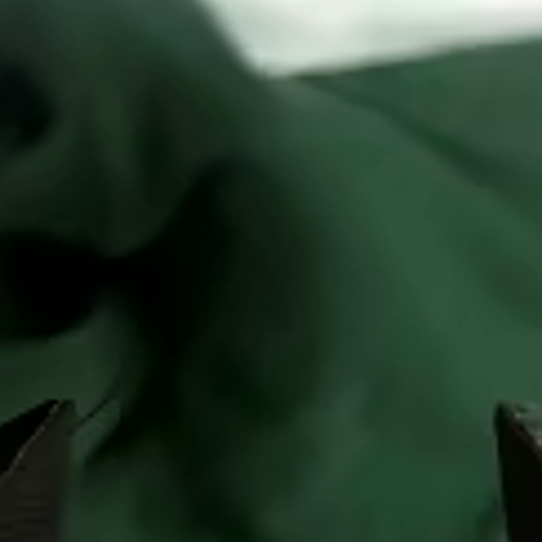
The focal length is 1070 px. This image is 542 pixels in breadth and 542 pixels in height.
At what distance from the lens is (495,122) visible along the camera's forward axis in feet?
1.05

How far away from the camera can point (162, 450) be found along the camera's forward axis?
26.5 centimetres

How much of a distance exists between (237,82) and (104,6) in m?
0.04

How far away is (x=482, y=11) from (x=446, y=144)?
41mm

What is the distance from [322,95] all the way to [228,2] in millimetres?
37

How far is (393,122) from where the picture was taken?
0.30 meters

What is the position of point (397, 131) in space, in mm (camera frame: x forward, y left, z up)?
(298, -35, 39)

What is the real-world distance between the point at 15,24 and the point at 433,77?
4.92 inches

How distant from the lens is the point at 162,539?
0.881ft

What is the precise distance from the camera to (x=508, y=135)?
0.32m

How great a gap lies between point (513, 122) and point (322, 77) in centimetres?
7.6

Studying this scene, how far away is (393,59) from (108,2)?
87 millimetres

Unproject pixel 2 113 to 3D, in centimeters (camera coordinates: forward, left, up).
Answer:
(23.0, 5.8, 3.4)

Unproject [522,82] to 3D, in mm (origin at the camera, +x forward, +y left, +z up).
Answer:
(325, -77, 58)

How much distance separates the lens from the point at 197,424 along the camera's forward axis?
267 millimetres

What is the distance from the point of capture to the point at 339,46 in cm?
28.2

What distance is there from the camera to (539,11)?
1.079 feet

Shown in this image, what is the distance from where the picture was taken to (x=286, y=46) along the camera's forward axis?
271mm
